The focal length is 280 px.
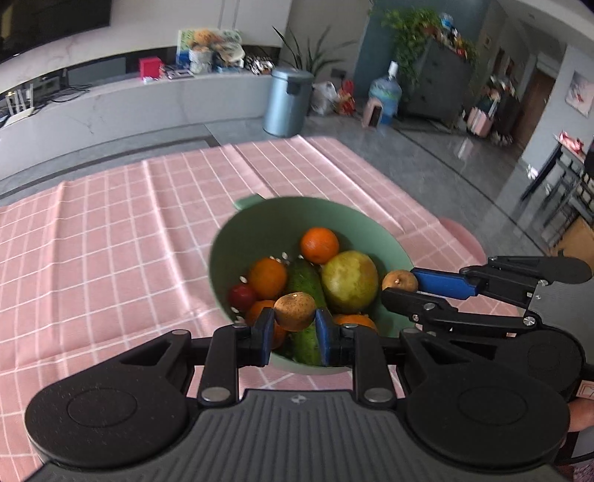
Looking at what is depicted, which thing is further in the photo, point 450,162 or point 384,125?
point 384,125

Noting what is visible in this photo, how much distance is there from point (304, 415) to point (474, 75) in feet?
13.379

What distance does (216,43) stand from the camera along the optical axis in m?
1.317

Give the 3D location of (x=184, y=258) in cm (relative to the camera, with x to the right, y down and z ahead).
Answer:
(-13.6, 1.2, 31.0)

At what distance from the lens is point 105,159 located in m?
1.120

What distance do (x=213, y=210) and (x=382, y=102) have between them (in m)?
2.175

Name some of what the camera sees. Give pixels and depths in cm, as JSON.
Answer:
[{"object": "bench", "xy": [111, 230], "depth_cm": 31.5}, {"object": "brown fruit", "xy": [294, 310], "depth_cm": 13.7}, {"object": "green bowl", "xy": [259, 219], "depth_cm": 28.7}]

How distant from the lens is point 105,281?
0.262 metres

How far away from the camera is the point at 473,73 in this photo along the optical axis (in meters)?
2.421

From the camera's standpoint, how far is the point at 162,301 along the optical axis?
267mm

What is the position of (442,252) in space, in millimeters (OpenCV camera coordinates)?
(241, 6, 418)

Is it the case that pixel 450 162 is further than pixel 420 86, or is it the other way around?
pixel 420 86

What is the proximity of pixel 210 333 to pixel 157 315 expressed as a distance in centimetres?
6.1

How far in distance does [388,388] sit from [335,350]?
0.126 feet

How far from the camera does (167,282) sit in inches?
11.18

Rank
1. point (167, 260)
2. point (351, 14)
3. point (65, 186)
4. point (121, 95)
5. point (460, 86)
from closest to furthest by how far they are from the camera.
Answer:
point (167, 260) < point (65, 186) < point (121, 95) < point (351, 14) < point (460, 86)

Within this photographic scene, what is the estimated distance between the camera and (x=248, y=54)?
5.044 ft

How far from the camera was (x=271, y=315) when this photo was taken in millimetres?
132
